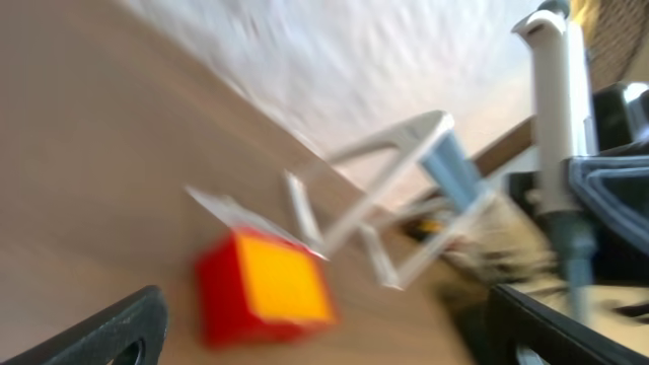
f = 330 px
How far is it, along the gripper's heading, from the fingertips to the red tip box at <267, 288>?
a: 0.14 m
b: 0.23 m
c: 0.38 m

a

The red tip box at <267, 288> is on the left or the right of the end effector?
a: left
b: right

a

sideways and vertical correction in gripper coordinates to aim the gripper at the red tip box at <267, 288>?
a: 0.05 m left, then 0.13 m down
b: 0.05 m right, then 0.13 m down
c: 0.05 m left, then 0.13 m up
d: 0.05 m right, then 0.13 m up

a

